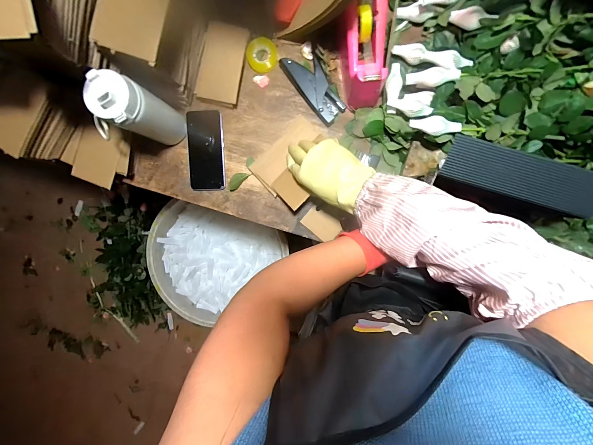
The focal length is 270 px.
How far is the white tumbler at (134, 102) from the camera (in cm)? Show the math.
Edges: (85, 105), (185, 117)
True size across the view ≈ 17.4 cm
Size in pixels = √((185 - 85)² + (117 - 105)²) = 101 px
Distance from the camera = focal length × true size / size in pixels = 270 × 17.4 / 101 = 46.5 cm
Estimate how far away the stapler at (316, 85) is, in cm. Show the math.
Edges: (283, 57), (331, 124)
True size across the view ≈ 16.0 cm
Size in pixels = √((331 - 283)² + (124 - 57)²) = 82 px
Distance from the camera = focal length × true size / size in pixels = 270 × 16.0 / 82 = 52.7 cm
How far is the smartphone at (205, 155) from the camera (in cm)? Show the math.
Edges: (203, 110), (207, 190)
True size across the view ≈ 16.5 cm
Size in pixels = √((207 - 203)² + (190 - 110)²) = 80 px
Distance from the camera = focal length × true size / size in pixels = 270 × 16.5 / 80 = 55.7 cm
